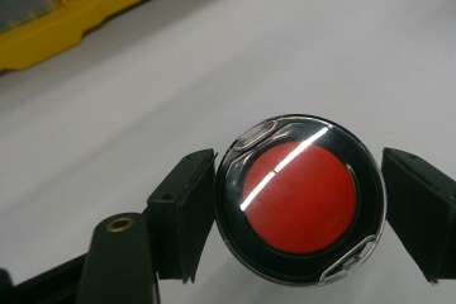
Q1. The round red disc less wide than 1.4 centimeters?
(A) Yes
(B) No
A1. (B)

